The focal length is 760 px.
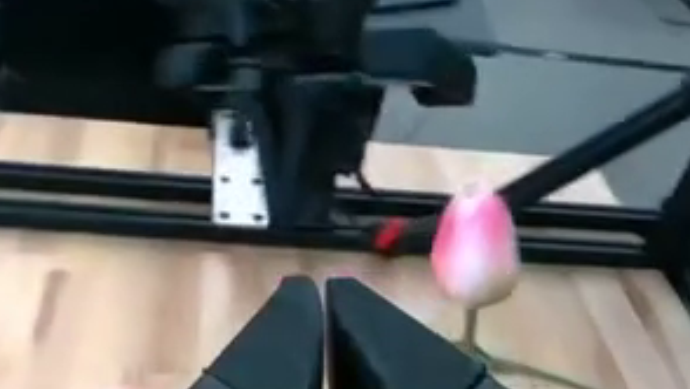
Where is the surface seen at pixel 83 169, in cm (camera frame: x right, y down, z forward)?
(-25.1, -2.3, 70.4)

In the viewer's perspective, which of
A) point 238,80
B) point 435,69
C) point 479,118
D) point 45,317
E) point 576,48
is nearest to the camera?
point 435,69

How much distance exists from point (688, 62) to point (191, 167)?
9.826ft

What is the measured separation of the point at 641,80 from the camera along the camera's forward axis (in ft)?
10.05

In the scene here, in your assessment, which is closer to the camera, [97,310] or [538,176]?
[97,310]

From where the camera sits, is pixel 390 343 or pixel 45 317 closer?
pixel 390 343

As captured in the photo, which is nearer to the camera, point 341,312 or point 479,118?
point 341,312

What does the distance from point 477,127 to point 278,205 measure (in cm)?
222.8

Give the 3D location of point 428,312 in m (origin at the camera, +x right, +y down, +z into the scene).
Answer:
(0.070, 0.103, 0.676)

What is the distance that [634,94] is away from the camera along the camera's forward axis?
2964mm

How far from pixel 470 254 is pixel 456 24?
0.76 meters

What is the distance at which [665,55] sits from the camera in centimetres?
330.2

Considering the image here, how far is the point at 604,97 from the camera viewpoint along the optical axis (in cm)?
290.7

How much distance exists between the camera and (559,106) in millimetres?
2797

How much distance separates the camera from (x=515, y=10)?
340.4 cm

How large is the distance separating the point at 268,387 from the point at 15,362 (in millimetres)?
545

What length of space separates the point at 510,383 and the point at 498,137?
2.00 meters

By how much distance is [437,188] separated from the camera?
818 mm

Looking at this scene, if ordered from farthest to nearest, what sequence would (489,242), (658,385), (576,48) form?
(576,48)
(658,385)
(489,242)

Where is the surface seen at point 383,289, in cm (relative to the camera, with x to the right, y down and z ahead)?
(3.2, 8.4, 68.7)

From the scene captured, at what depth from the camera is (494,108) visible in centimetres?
269.9

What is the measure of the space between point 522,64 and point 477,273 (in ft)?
9.30

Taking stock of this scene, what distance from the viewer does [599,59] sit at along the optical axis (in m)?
3.15
